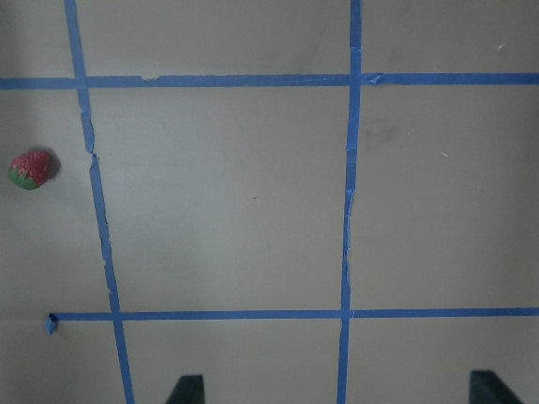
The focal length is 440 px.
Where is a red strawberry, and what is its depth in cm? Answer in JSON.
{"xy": [28, 171], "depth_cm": 38.2}
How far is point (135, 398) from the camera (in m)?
0.499
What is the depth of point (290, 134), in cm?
40.2
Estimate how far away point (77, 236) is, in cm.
43.2
